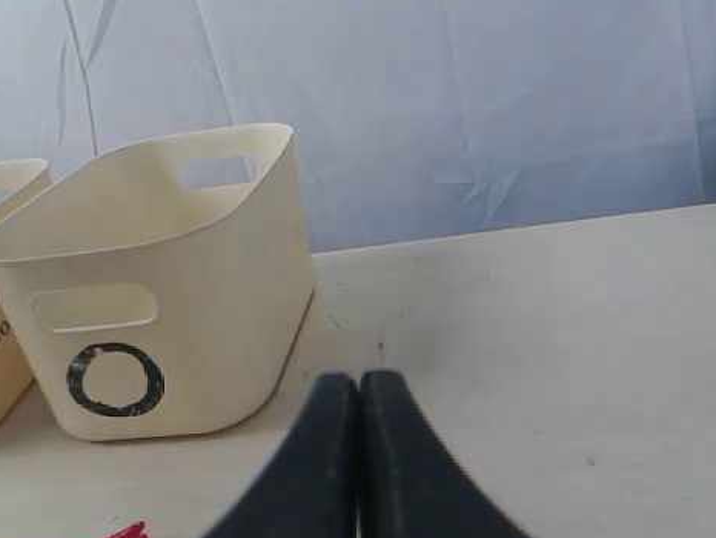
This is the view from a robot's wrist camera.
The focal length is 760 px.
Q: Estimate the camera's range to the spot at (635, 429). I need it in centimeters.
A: The camera is 44.1cm from the spot at (635, 429).
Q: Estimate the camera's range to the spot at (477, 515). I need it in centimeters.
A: The camera is 7.9cm from the spot at (477, 515).
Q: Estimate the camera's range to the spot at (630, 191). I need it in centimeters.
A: The camera is 80.3cm from the spot at (630, 191).
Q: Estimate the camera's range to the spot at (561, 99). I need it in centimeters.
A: The camera is 76.7cm from the spot at (561, 99).
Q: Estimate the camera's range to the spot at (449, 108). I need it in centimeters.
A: The camera is 78.8cm from the spot at (449, 108).
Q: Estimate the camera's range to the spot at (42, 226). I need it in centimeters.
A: The camera is 54.7cm from the spot at (42, 226).
